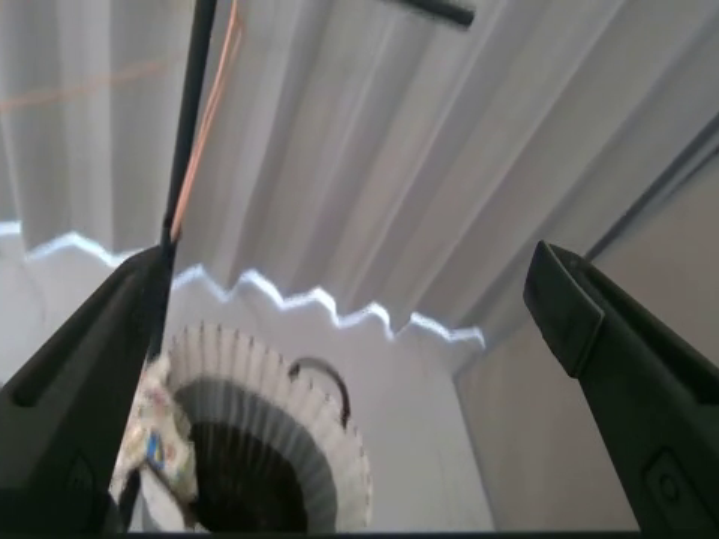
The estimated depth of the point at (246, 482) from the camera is 3.6 feet.
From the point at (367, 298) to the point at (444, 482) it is 2.0 feet.
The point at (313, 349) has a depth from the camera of 5.0 feet.
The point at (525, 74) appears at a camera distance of 3.7 feet.
